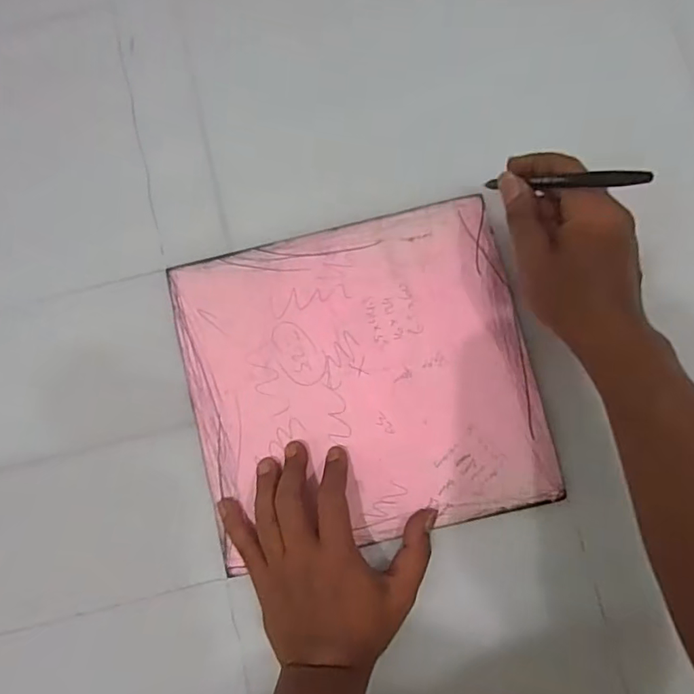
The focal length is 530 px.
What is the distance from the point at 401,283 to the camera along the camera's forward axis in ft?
1.355

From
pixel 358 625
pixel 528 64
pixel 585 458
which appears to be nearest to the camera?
pixel 358 625

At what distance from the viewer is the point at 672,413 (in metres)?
0.298

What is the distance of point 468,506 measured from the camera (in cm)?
39.4

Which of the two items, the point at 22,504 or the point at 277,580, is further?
the point at 22,504

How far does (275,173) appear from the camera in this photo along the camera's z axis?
442 mm

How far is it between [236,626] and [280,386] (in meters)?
0.178

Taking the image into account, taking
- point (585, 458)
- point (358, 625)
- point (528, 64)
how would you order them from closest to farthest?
point (358, 625) < point (585, 458) < point (528, 64)

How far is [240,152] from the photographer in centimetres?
44.1

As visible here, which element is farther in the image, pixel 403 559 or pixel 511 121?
pixel 511 121

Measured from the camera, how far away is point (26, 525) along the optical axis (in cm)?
40.6

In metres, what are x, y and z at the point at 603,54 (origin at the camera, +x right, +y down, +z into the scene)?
(0.206, -0.235, 0.430)

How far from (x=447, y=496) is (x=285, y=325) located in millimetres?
177

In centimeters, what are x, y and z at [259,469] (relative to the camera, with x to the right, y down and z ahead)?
(-6.5, 9.2, 39.9)

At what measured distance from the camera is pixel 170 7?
0.459 meters

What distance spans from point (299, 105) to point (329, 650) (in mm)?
412

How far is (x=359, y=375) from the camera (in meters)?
0.408

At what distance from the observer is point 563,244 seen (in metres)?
0.332

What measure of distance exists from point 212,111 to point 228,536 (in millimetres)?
343

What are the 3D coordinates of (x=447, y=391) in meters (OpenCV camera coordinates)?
(0.076, 0.033, 0.402)

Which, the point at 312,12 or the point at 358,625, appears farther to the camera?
the point at 312,12

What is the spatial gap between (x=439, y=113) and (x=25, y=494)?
1.476 ft

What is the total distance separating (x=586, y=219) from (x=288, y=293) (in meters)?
0.214
